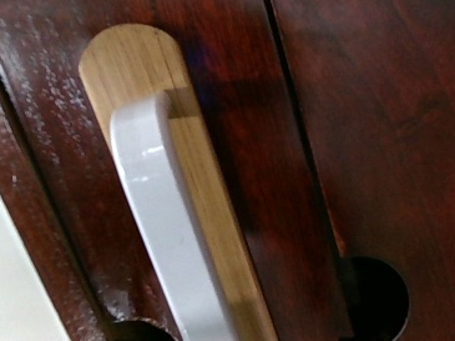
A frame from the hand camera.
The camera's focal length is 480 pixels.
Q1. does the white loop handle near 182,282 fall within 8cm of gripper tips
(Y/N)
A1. Y

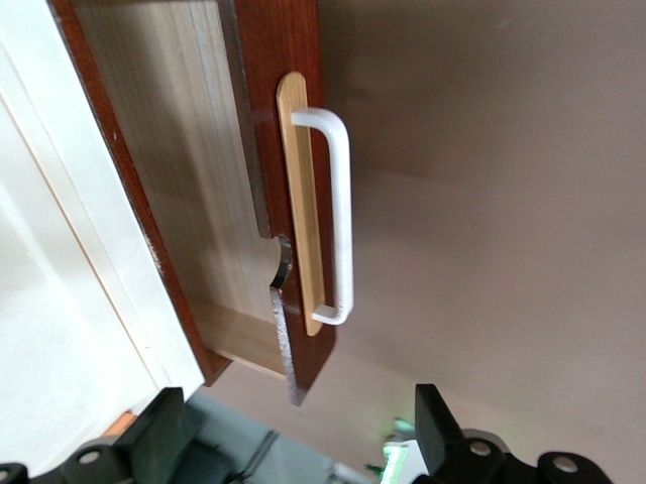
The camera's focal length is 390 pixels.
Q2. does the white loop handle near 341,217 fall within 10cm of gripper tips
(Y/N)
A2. N

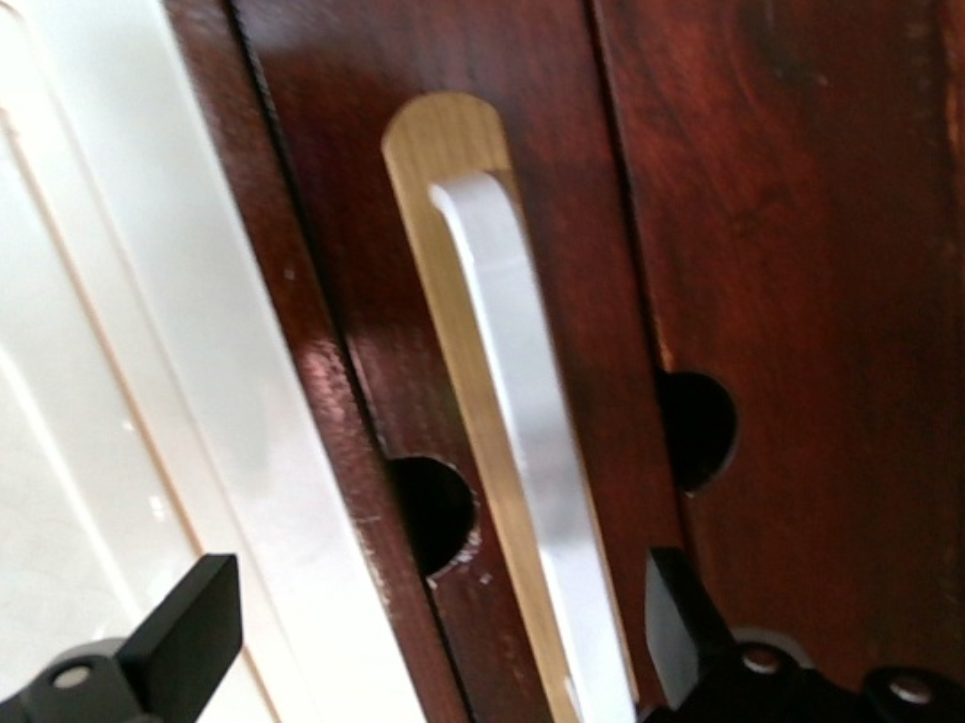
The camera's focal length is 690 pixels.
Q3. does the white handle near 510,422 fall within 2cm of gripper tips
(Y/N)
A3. N

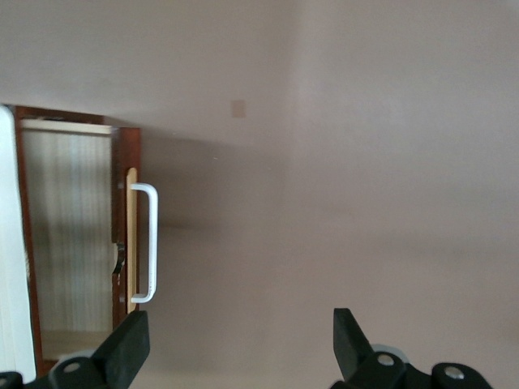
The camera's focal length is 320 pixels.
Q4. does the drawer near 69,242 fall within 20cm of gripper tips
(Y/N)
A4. N

